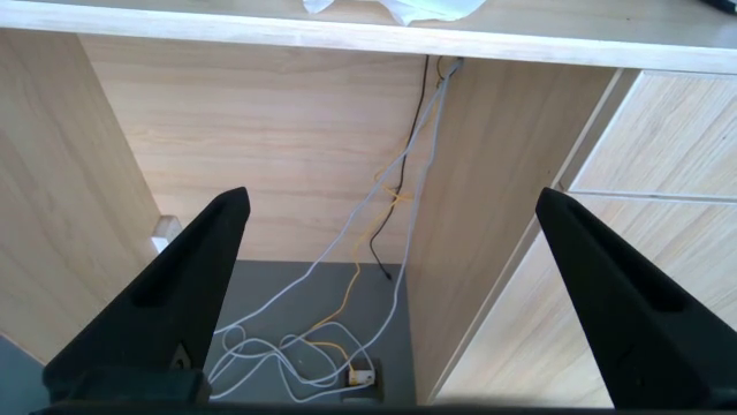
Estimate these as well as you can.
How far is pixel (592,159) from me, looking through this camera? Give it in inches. Roughly 13.7in.
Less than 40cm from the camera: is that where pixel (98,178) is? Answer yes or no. no
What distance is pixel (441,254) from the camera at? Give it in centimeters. I'd say 84.3cm.
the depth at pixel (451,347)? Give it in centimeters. Depth: 75.5cm.
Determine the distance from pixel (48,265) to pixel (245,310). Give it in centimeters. roughly 55.6cm
